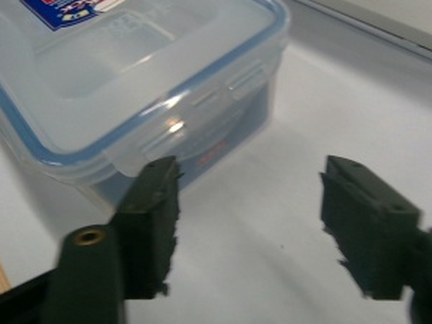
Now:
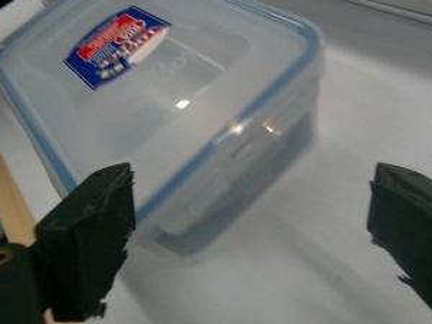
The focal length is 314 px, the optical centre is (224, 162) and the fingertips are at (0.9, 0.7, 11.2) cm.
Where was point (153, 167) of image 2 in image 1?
[110, 107]
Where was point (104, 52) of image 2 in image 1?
out of view
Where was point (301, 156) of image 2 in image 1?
[256, 133]
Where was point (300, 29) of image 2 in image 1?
[268, 4]
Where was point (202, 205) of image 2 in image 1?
[157, 149]
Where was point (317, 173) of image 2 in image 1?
[269, 151]
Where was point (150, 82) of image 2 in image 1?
[115, 31]
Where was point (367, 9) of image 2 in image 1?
[325, 15]
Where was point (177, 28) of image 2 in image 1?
out of view
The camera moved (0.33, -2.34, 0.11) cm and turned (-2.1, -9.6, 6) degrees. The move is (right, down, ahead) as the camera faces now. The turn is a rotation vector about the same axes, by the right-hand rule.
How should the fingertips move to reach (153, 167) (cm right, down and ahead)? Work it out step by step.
Same point in image 1: (110, 107)
Lens distortion: small
With the camera's turn undone = (110, 107) rotated by (2.1, 9.6, -6) degrees = (161, 107)
Disparity in y = 107 − 167 = -60 px
Pixels from centre = 107 − 162 = -55 px
Depth = (focal length × move down − pixels from centre × move ahead) ÷ disparity = (314 × (-2.34) − (-55) × 0.11) ÷ (-60) = (-734.76 − (-6.05)) ÷ (-60) = -728.71 ÷ (-60) = 12.1 cm
Right of the camera = (x − centre x) × depth ÷ focal length = (153 − 224) × 12.1 ÷ 314 = -2.7 cm
Down from the camera = (y − centre y) × depth ÷ focal length = (167 − 162) × 12.1 ÷ 314 = 0.2 cm
From the fingertips = (right, down, depth) − fingertips = (-2.7, 0.2, 12.1) − (0.9, 0.7, 11.2) = (-3.6, -0.5, 0.9) cm
Between the fingers? maybe
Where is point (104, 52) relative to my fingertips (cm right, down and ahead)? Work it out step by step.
Same point in image 1: out of view, so can't triangulate
Depth ≈ 16.4 cm
Right of the camera = (x − centre x) × depth ÷ focal length = (104 − 224) × 16.4 ÷ 314 = -6.3 cm
Down from the camera = (y − centre y) × depth ÷ focal length = (52 − 162) × 16.4 ÷ 314 = -5.7 cm
From the fingertips = (right, down, depth) − fingertips = (-6.3, -5.7, 16.4) − (0.9, 0.7, 11.2) = (-7.2, -6.4, 5.2) cm
Between the fingers? no
